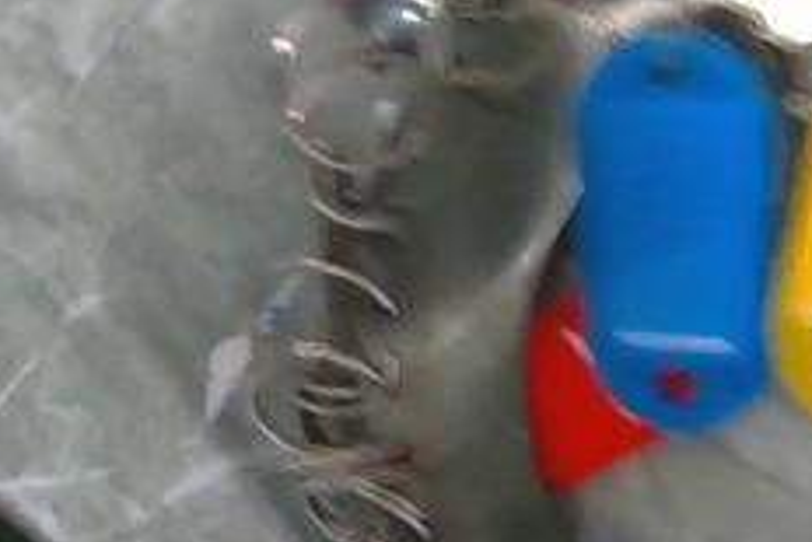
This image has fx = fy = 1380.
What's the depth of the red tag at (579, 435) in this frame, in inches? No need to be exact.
It's roughly 7 in from the lens.
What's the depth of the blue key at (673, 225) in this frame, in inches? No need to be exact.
It's roughly 6 in from the lens.
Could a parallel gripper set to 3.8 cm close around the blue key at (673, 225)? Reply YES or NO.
YES
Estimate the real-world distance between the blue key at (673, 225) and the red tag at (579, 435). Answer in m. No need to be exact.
Approximately 0.04 m.
